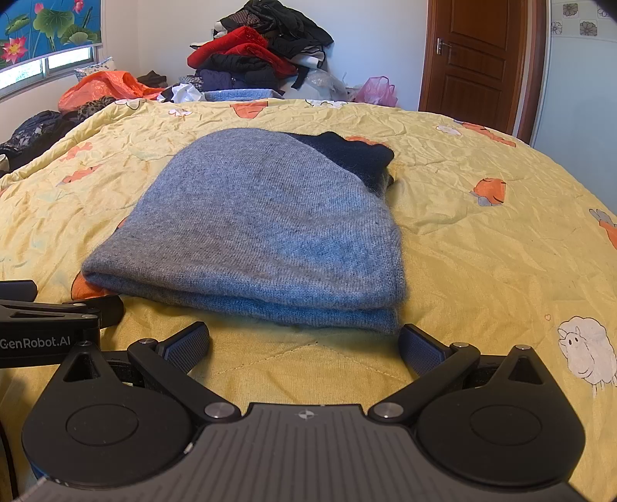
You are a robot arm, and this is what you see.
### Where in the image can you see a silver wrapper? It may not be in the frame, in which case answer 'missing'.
missing

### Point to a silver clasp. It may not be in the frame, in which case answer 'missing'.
missing

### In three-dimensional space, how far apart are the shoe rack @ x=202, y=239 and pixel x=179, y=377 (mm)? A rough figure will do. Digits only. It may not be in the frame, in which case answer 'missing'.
missing

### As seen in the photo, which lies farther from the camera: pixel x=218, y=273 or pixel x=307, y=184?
pixel x=307, y=184

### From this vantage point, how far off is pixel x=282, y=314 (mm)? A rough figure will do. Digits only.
145

